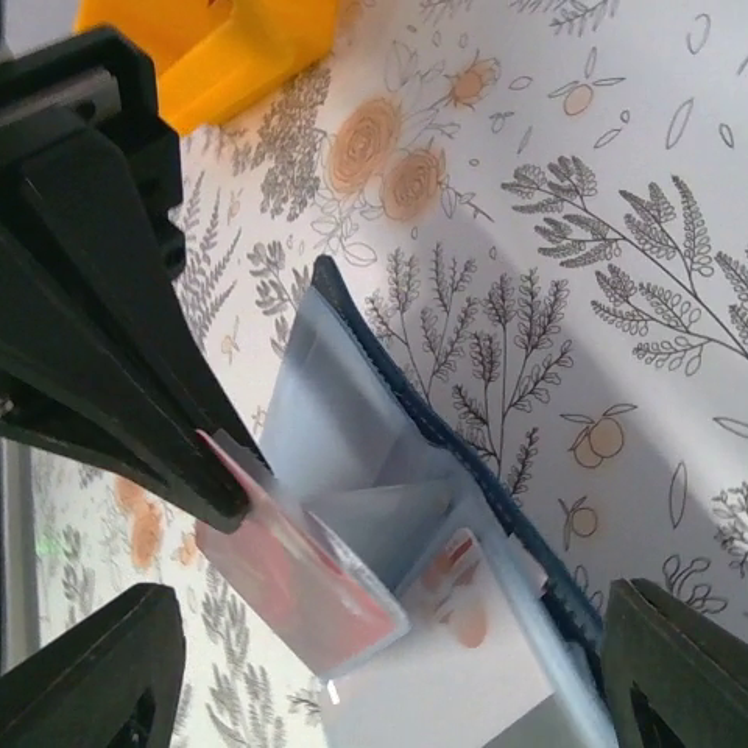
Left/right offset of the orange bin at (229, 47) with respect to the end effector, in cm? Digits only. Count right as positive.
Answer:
-7.5
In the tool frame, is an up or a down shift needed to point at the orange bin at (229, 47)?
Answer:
up
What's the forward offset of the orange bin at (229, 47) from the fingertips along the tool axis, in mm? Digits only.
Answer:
240
